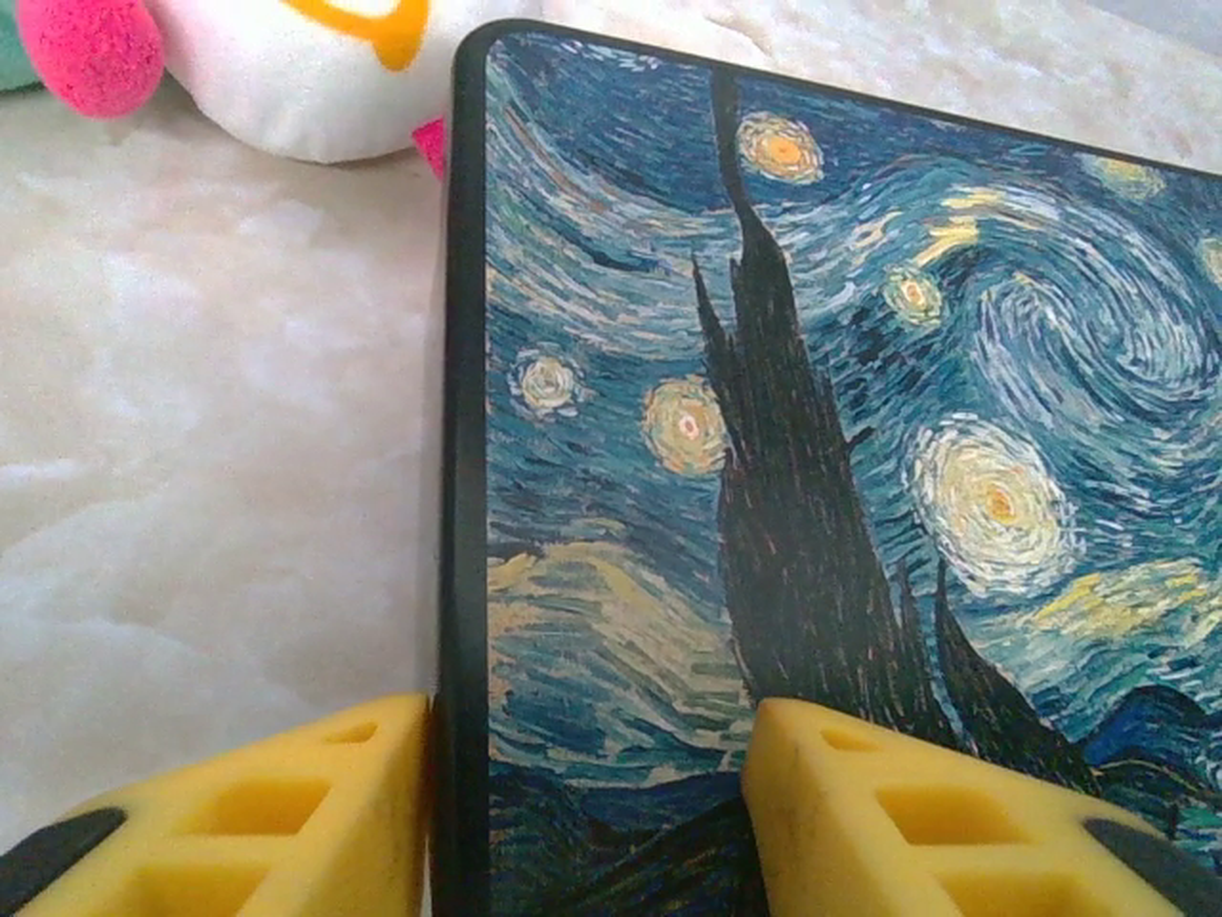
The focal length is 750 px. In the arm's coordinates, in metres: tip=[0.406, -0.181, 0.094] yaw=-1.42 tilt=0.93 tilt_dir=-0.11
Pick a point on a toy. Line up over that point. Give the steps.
Toy: at (289, 65)
Going straight down, the gripper lands at: (604, 739)
Gap right in the picture ≈ -0.063 m
Gap up in the picture ≈ 0.141 m
Picture right, in the arm's axes = (cos(yaw), sin(yaw)) = (cos(-1.42), sin(-1.42)) = (0.150, -0.989)
Picture up, in the arm's axes = (-sin(yaw), cos(yaw)) = (0.989, 0.150)
Move = gap right × picture right + gap up × picture up = -0.063 × (0.150, -0.989) + 0.141 × (0.989, 0.150) = (0.130, 0.083) m
New position = tip + move = (0.406, -0.181) + (0.130, 0.083) = (0.536, -0.098) m
Length of the move = √(0.130² + 0.083²) = 0.154 m
Lined up already (within 0.02 m)? 0.154 ≥ 0.02, so no
